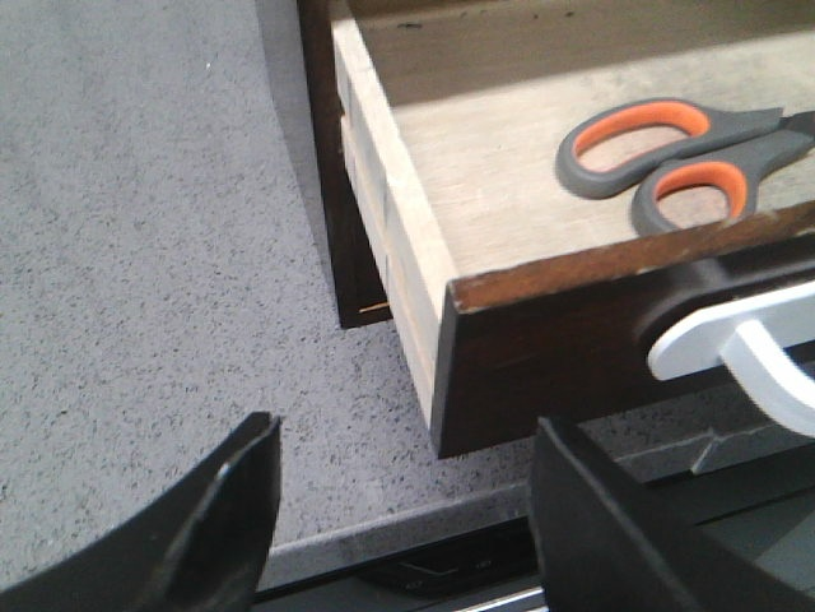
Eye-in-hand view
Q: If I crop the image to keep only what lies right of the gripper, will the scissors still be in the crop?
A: Yes
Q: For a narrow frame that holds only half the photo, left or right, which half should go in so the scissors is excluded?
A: Left
